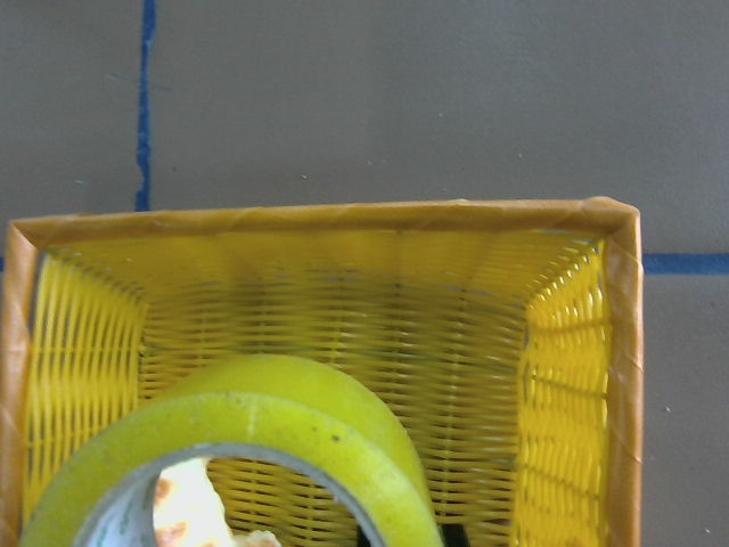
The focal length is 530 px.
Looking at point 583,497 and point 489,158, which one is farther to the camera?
point 489,158

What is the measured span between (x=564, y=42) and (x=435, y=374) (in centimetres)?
18.4

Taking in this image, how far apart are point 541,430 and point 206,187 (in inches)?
8.86

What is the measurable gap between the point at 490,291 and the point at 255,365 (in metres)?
0.158

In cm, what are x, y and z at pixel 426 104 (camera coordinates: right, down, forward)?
(3.3, -9.1, 28.6)

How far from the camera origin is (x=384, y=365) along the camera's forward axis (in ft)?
0.898

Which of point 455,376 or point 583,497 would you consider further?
point 455,376

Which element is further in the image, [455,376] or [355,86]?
[355,86]

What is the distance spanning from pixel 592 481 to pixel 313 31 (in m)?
0.269

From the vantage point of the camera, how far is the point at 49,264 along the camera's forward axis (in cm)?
26.2

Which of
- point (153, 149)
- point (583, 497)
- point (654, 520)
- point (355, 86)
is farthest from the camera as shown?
point (153, 149)

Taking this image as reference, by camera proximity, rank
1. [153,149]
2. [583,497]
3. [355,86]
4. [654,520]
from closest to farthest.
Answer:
[583,497]
[654,520]
[355,86]
[153,149]

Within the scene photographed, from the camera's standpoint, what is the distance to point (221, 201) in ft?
1.015

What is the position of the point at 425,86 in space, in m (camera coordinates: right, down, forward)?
(0.032, -0.101, 0.287)

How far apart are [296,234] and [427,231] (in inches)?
2.26

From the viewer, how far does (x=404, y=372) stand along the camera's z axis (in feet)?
0.891

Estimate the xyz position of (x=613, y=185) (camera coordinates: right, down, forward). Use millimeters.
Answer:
(124, -43, 264)

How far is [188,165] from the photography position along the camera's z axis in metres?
0.315

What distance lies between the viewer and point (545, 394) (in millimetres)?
243

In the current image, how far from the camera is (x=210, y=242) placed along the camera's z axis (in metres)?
0.245

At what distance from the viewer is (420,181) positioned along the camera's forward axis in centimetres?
28.5

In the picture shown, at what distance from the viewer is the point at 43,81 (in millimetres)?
341

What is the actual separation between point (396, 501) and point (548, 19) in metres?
0.259
